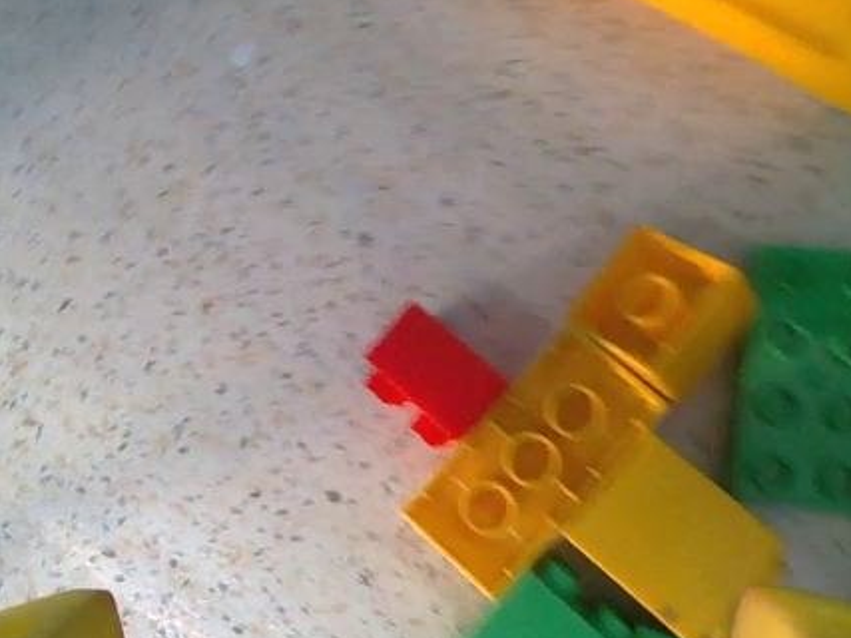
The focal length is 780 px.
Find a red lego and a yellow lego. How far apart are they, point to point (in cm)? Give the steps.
Red lego: at (425, 369), depth: about 19.0 cm
Yellow lego: at (660, 529), depth: about 17.6 cm
Gap across the image: about 6.4 cm
Depth gap = 19.0 - 17.6 = 1.4 cm
Straight-line distance = sqrt(gap across the image^2 + depth gap^2) = sqrt(6.4^2 + 1.4^2) = 6.6 cm
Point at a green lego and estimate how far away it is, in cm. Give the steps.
Location: (816, 359)
Edge pixels: (801, 506), (827, 250)
Size in the image = sqrt((827 - 801)^2 + (506 - 250)^2) = 257 px
Actual size: about 6.2 cm
Distance from the camera = focal length * actual size / size in the image = 780 * 6.2 / 257 = 18.8 cm
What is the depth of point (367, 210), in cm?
23.0
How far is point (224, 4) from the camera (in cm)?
24.7
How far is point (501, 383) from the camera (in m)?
0.19
